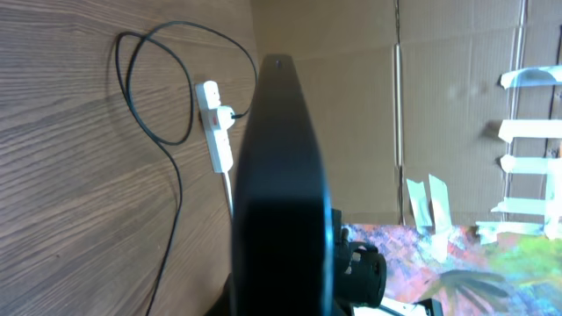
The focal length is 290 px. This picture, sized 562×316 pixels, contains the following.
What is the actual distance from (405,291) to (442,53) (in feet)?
2.792

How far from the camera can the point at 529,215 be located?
883 mm

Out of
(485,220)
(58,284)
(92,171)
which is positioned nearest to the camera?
(58,284)

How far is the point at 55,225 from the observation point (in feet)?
1.085

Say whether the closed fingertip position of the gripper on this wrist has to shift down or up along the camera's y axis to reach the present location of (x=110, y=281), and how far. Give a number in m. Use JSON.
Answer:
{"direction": "down", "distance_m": 0.138}

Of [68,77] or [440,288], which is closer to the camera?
[68,77]

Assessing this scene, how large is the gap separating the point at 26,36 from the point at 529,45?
1.067 metres

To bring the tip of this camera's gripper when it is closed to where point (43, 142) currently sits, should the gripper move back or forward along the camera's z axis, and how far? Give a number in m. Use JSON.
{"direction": "forward", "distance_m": 0.228}

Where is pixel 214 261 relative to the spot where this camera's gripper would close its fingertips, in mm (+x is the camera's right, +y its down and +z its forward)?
(-152, 200, 554)

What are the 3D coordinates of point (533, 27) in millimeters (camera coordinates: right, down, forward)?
(669, -348, 752)

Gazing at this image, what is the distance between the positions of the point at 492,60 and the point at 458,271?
2.331ft

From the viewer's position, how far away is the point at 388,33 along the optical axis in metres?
0.839

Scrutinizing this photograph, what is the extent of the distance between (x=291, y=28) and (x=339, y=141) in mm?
399

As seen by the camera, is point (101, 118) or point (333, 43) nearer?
point (101, 118)

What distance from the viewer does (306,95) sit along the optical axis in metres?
0.956

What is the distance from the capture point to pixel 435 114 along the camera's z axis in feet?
2.855

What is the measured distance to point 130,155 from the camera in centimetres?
43.9

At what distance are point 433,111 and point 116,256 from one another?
887 mm

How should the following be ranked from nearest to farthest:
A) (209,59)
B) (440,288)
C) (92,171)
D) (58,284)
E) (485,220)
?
(58,284) → (92,171) → (209,59) → (485,220) → (440,288)

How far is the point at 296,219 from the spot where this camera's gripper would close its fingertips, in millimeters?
51

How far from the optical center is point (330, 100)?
3.086 ft

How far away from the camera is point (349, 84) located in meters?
0.910

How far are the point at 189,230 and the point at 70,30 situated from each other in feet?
1.246

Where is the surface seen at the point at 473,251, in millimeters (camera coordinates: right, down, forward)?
(656, 318, 967)

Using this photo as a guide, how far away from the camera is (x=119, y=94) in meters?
0.426

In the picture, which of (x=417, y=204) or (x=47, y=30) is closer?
(x=47, y=30)

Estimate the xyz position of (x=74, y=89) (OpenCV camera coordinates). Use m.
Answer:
(-0.265, -0.088, 0.361)
